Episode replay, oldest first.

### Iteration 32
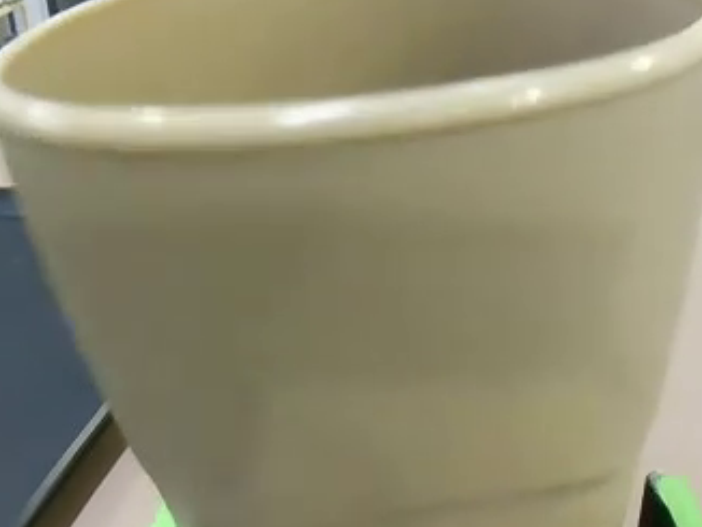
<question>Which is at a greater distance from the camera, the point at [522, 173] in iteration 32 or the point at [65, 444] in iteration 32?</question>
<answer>point at [65, 444] in iteration 32</answer>

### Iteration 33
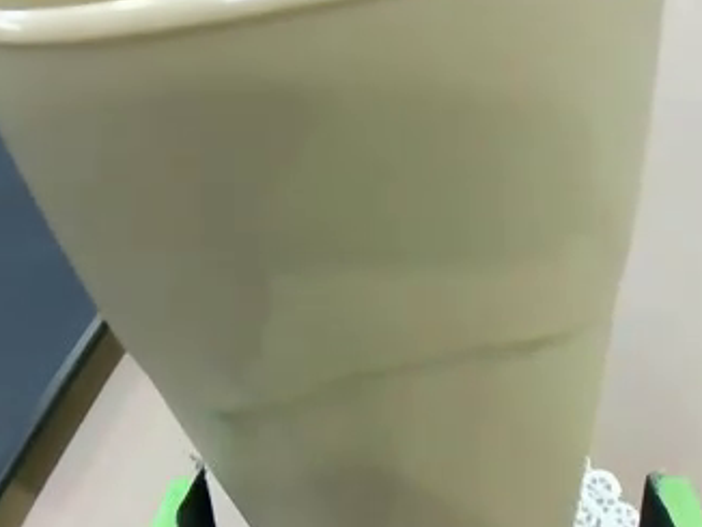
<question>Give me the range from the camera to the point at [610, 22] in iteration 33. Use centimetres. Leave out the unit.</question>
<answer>7.1</answer>
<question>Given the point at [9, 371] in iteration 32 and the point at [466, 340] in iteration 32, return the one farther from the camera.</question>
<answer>point at [9, 371] in iteration 32</answer>
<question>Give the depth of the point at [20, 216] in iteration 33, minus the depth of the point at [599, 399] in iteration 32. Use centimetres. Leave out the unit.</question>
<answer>27.7</answer>
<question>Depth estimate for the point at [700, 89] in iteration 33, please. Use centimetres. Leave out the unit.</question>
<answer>33.4</answer>
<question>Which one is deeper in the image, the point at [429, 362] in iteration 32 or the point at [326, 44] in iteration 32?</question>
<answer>point at [326, 44] in iteration 32</answer>
